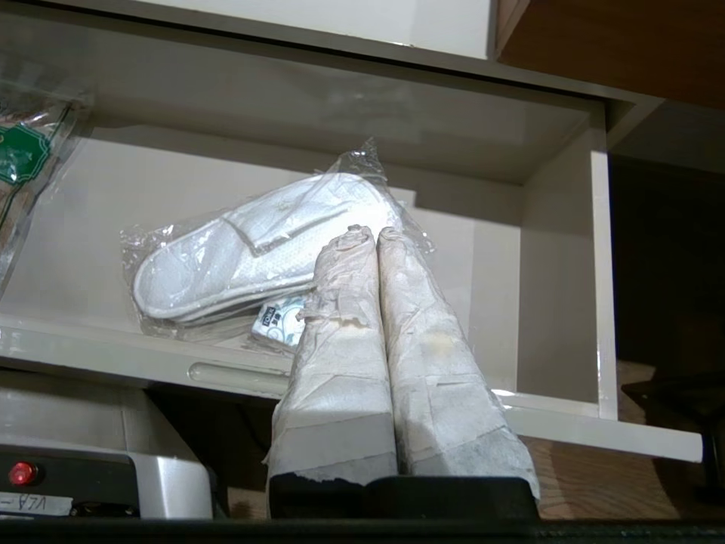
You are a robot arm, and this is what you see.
What's the distance to point (572, 399) from the camera position? Use a full sentence. -> Looking through the camera, point (572, 399) is about 0.408 m away.
What's the distance from my viewpoint to point (285, 224)? Use a full sentence. -> From where the picture was taken, point (285, 224) is about 0.494 m away.
Of the two, point (648, 278) and point (128, 250), which is closest to the camera? Use a full sentence. -> Of point (648, 278) and point (128, 250), the camera is closer to point (128, 250).
Please tell me the depth of point (452, 115) as seen from the camera. Use a full sentence. -> Relative to the camera, point (452, 115) sits at a depth of 0.489 m.
